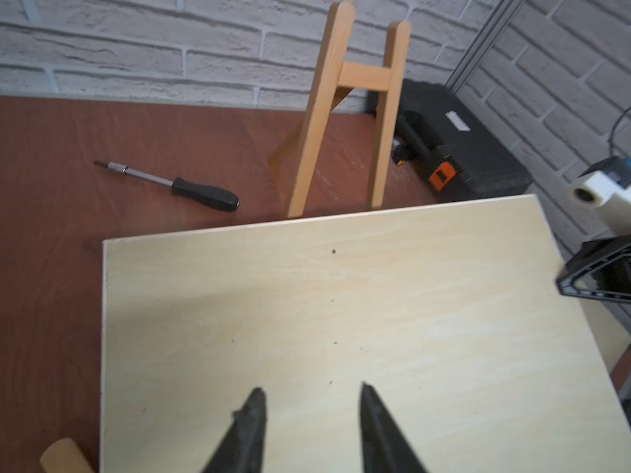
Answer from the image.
Question: Give the depth of the surface at (267, 35) relative to the camera. Answer in inches. Roughly is fine.
Answer: roughly 20 inches

Question: Could you estimate how far the surface at (8, 394) is from the camera? Answer in inches. Roughly is fine.
Answer: roughly 8 inches

Question: Could you tell me how far apart the surface at (531, 354) and the surface at (8, 394) really are? Answer in inches. Roughly is fine.
Answer: roughly 18 inches

Question: Looking at this photo, is the surface at (353, 133) farther from the camera than the surface at (531, 354)? Write 1 for yes and 0 for no.
Answer: 1

Question: Let me know the depth of the surface at (142, 148). Answer in inches. Roughly is fine.
Answer: roughly 15 inches

Question: depth of the surface at (447, 391)
Answer in inches. Roughly is fine.
Answer: roughly 9 inches

Question: What depth would a depth sensor at the camera report for the surface at (55, 455)? Answer in inches. Roughly is fine.
Answer: roughly 8 inches

